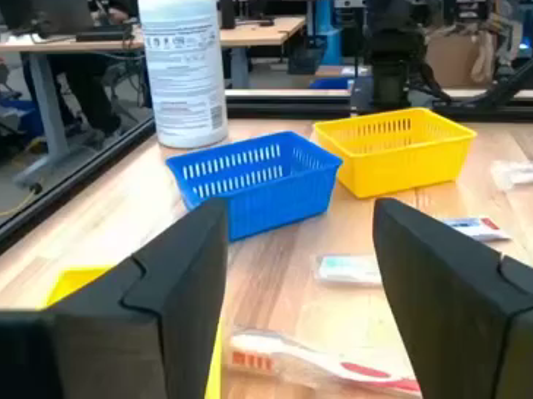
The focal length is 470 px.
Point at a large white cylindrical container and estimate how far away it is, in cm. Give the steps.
Pixel: (186, 70)
Opposite edges: (149, 73), (221, 64)
Size in pixels = √((221 - 149)² + (73 - 64)²) = 73 px
True size ≈ 10.1 cm
Depth = focal length × true size / size in pixels = 470 × 10.1 / 73 = 65.0 cm
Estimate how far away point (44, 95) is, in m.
2.775
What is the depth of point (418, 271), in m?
0.082
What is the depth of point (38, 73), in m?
2.725
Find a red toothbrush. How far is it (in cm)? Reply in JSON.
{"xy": [323, 363], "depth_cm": 30.5}
